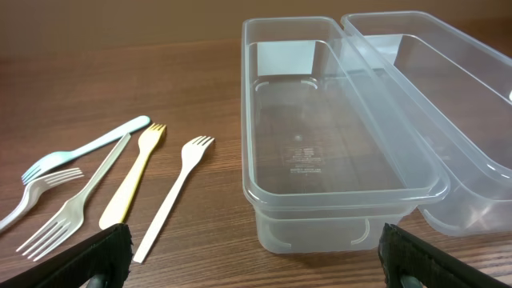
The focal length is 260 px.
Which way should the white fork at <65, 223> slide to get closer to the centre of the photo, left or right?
right
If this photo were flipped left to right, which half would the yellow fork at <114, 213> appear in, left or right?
right
